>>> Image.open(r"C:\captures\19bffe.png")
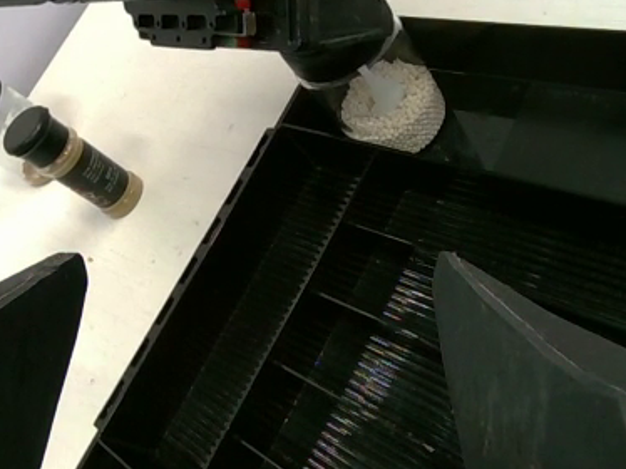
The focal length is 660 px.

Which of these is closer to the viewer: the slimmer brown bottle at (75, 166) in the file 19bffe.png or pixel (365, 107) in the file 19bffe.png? Pixel (365, 107) in the file 19bffe.png is in front.
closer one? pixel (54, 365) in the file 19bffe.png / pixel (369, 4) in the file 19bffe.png Pixel (54, 365) in the file 19bffe.png, it seems.
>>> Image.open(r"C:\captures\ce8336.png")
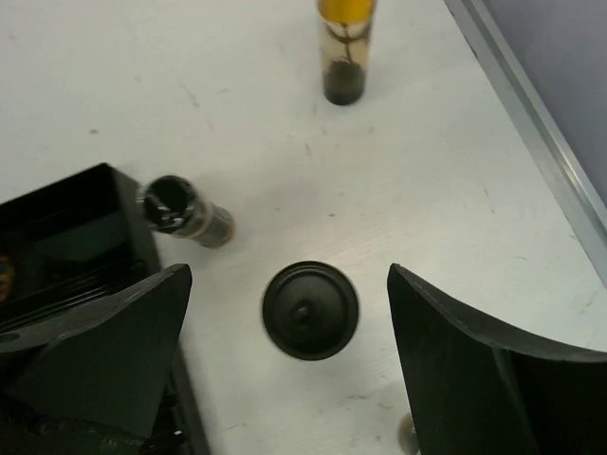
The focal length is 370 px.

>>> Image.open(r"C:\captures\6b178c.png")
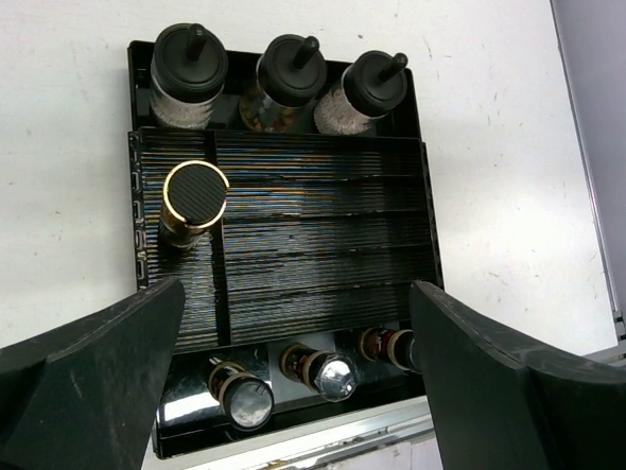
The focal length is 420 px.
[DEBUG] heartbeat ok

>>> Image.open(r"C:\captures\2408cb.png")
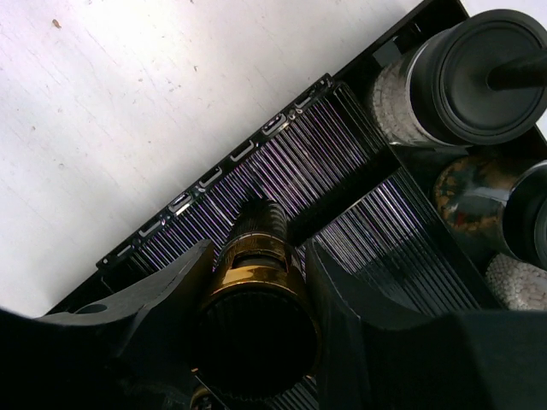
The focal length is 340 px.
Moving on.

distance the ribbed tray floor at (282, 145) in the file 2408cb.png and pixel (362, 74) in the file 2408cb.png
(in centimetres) Approximately 7.9 cm.
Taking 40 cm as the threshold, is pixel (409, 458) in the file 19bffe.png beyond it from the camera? no
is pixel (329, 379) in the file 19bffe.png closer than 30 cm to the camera no
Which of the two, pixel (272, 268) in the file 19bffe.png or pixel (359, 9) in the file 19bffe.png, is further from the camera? Pixel (272, 268) in the file 19bffe.png lies farther out.
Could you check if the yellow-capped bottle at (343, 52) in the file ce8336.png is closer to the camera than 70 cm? yes
